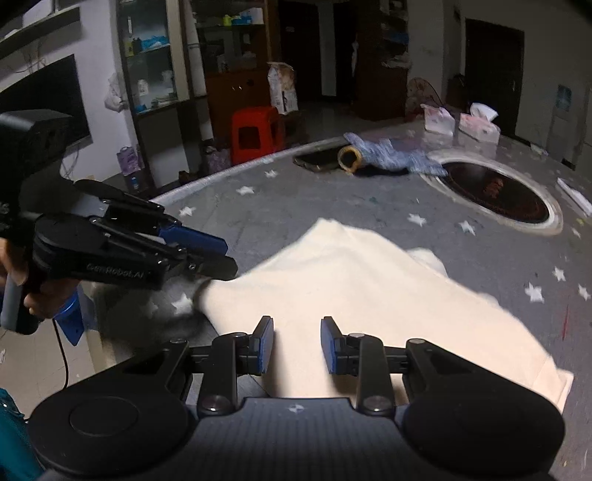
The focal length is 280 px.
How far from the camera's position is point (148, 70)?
45.53 inches

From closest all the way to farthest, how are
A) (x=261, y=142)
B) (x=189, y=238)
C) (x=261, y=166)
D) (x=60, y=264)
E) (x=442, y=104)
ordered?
(x=60, y=264) < (x=189, y=238) < (x=261, y=166) < (x=261, y=142) < (x=442, y=104)

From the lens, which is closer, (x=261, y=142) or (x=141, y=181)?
(x=141, y=181)

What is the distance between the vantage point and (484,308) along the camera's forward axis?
17.3cm

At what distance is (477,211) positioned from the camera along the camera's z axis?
0.324 m

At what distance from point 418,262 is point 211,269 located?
0.547ft

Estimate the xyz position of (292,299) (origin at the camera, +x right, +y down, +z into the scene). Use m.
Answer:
(-0.002, 0.031, 0.194)

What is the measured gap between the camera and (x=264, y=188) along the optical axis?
0.385 m

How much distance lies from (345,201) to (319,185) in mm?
58

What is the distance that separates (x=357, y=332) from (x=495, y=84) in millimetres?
5015

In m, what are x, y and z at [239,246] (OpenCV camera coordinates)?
(-0.059, -0.009, 0.284)

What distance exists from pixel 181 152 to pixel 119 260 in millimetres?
1973

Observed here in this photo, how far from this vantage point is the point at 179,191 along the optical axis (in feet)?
1.330

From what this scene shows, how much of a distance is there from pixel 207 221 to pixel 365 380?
30.1 cm

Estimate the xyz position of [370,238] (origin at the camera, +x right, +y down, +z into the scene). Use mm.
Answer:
(66, -15, 239)

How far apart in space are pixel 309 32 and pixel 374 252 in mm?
5106

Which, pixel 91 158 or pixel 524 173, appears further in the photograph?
pixel 91 158

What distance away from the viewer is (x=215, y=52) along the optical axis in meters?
1.730

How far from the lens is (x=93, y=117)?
4.202 ft

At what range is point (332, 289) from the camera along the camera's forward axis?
0.198 metres

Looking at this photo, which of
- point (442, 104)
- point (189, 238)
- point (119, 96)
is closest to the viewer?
point (189, 238)

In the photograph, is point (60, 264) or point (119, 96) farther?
point (119, 96)

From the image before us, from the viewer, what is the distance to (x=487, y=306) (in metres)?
0.175
